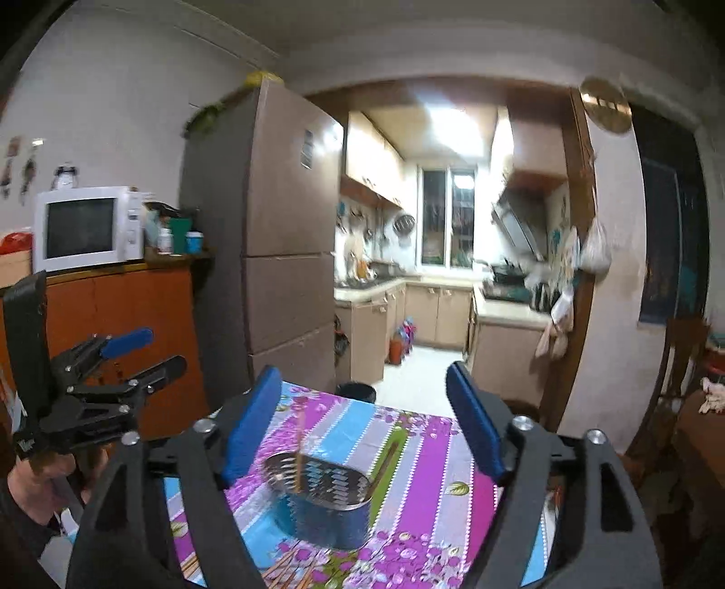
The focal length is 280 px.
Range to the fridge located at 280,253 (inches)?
39.6 in.
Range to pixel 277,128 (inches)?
33.9 in.
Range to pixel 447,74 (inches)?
42.2 in.
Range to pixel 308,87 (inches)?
53.9 in.
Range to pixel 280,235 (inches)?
39.1 in.
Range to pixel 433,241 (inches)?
137.4 in.
